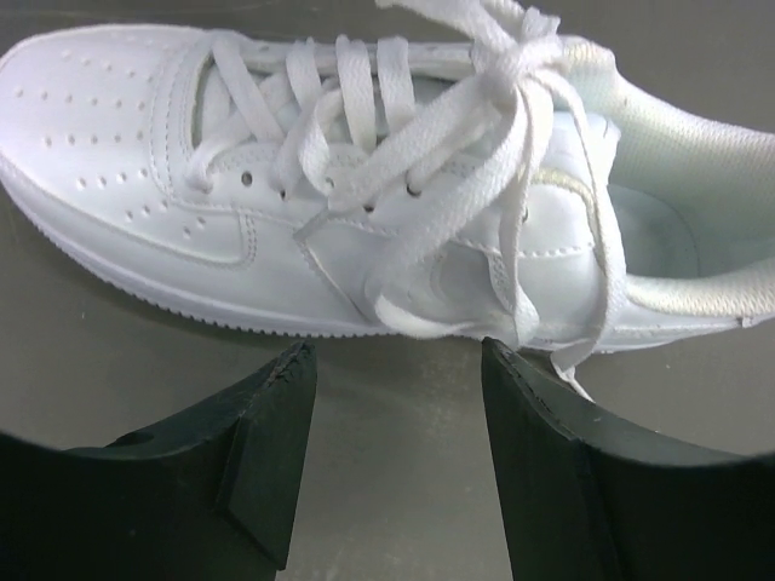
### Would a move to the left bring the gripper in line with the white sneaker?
yes

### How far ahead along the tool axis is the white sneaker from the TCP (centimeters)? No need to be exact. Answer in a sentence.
I'd say 3 cm.

